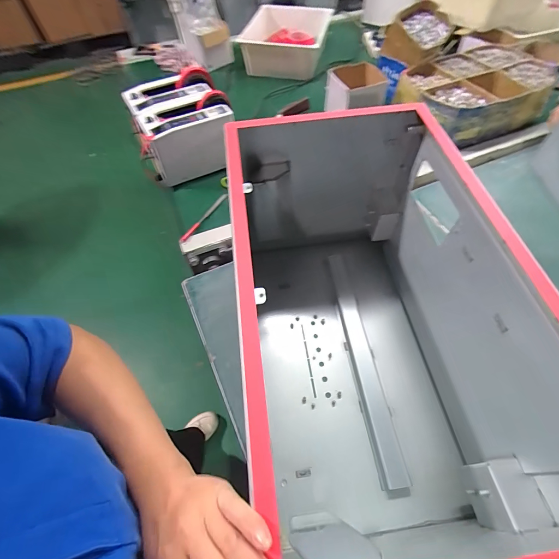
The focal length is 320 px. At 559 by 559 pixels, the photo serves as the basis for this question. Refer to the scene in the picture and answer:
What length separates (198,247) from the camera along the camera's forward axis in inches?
28.43

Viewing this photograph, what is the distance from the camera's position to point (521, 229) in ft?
2.654

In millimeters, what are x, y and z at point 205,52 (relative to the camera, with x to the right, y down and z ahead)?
(-277, -853, 1202)

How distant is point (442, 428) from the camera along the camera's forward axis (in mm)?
549

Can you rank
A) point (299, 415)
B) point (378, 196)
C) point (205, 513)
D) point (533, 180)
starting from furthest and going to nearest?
point (533, 180) > point (378, 196) > point (299, 415) > point (205, 513)

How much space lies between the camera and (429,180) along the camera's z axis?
0.855 meters

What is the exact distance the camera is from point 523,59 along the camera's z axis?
94.8 centimetres

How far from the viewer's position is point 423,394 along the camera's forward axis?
23.00 inches

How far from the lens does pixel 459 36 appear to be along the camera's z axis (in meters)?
1.049

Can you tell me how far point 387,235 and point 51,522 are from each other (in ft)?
2.015

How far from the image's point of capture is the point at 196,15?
1.049m

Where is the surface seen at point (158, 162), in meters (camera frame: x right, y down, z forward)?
(-0.306, -0.295, 0.808)

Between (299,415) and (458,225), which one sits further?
(299,415)

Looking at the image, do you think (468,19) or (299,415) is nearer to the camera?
(299,415)

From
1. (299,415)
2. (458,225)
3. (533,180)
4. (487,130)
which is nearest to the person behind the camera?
(458,225)

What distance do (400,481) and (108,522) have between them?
42.5cm

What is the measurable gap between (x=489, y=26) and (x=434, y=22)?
0.359 m

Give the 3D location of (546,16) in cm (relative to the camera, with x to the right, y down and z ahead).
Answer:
(101.8, -100.3, 122.0)

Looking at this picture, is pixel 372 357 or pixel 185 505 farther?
pixel 372 357

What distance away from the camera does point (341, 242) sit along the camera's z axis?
27.80 inches

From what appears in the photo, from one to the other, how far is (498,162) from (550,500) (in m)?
0.833

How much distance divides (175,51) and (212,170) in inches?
30.54

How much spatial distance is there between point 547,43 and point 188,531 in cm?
150.9
